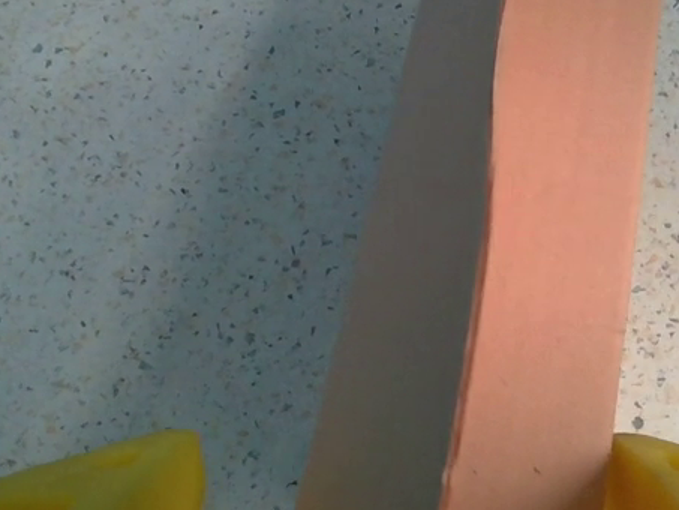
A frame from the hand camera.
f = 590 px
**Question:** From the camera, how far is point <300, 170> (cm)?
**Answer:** 21.2

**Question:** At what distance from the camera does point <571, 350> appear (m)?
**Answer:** 0.083

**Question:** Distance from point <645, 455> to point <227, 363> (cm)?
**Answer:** 14.3

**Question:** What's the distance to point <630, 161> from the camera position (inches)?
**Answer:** 3.6

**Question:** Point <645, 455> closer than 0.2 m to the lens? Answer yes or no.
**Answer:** Yes.

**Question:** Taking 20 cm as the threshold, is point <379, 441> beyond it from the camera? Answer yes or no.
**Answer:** No.

